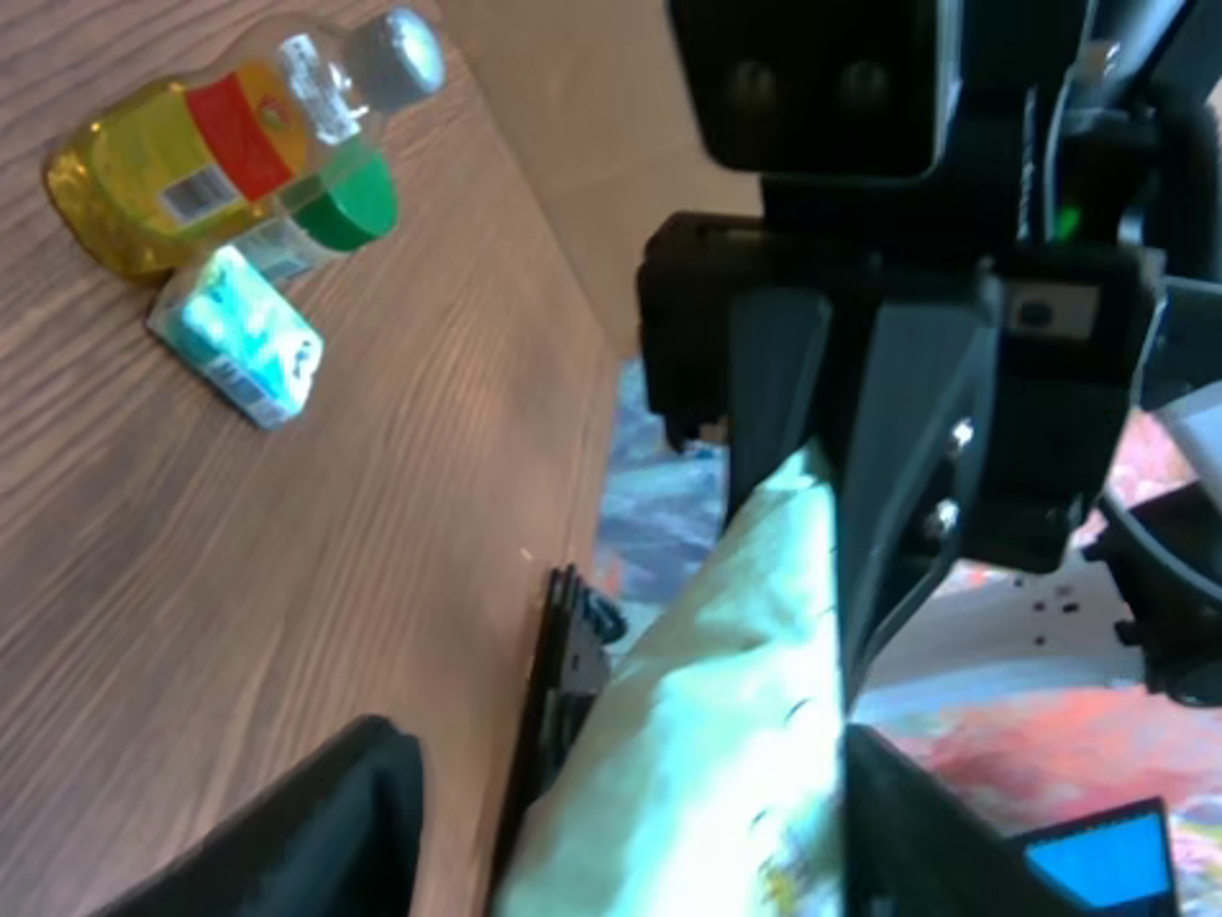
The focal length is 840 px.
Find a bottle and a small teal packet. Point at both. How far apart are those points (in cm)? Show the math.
Bottle: at (193, 165), depth ≈ 31.4 cm
Small teal packet: at (229, 321), depth ≈ 36.4 cm
Offset in the image plane ≈ 5.2 cm
Depth offset = 36.4 - 31.4 = 5.0 cm
Distance = √(offset in the image plane² + depth offset²) = √(5.2² + 5.0²) = 7.2 cm
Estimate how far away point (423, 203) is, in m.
0.641
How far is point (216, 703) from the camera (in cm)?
33.6
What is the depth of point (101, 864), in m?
0.275
